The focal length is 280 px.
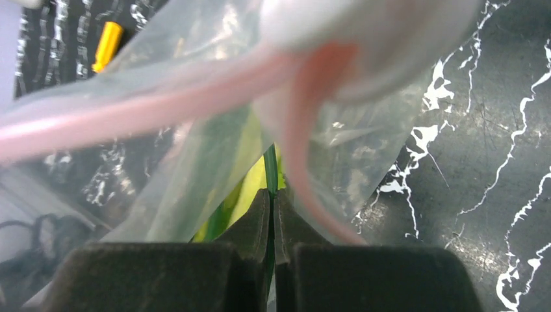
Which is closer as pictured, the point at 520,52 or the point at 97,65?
the point at 520,52

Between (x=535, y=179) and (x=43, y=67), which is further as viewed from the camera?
(x=43, y=67)

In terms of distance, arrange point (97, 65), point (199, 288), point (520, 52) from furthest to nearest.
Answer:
point (97, 65)
point (520, 52)
point (199, 288)

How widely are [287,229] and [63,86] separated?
48.0 centimetres

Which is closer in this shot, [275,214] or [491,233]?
[275,214]

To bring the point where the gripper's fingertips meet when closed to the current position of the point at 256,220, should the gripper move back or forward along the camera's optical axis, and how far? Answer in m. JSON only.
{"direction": "back", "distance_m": 0.049}

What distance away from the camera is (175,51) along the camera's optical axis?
0.33 metres

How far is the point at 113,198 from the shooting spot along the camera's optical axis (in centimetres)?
39.2

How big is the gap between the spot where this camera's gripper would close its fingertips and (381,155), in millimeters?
139

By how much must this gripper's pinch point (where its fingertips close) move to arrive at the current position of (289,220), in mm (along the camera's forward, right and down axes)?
(-49, 7, 3)

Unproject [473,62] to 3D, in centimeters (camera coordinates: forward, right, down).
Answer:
(21.5, 15.2, -7.4)

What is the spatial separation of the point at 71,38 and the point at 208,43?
24.7cm

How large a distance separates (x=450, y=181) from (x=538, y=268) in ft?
0.28

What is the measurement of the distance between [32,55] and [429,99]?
0.57 meters

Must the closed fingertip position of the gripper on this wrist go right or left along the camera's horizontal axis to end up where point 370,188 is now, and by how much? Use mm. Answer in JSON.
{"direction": "right", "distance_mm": 87}

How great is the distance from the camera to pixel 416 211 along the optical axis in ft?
0.79

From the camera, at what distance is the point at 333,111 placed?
26.0cm

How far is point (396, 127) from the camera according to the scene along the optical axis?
24.1cm

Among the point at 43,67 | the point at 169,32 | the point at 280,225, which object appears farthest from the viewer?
the point at 43,67

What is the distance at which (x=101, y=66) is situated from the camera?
14.27 inches

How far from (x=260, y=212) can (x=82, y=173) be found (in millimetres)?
410

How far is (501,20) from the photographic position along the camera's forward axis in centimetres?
20.6

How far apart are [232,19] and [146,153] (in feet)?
0.65

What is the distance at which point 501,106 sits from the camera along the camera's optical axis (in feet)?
0.69

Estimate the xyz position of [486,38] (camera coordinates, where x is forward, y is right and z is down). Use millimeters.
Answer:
(210, 159, -91)

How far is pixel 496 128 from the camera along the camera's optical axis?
0.697 ft

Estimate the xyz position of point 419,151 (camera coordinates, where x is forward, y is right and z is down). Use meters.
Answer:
(0.235, 0.120, -0.006)
